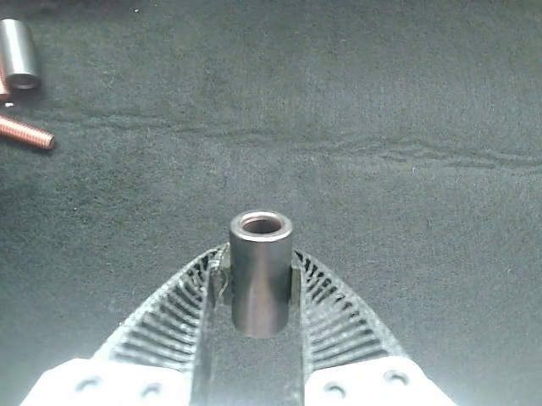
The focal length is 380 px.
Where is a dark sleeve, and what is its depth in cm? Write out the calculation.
Pixel: (260, 279)
Edge pixels: (255, 337), (262, 212)
Span in pixels = sqrt((262 - 255)^2 + (337 - 212)^2) = 125 px
Actual span ≈ 4.1 cm
Distance from the camera = focal length * actual span / span in pixels = 380 * 4.1 / 125 = 12.5 cm
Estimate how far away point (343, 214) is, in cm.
25.4
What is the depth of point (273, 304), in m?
0.121
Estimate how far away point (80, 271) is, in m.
0.211
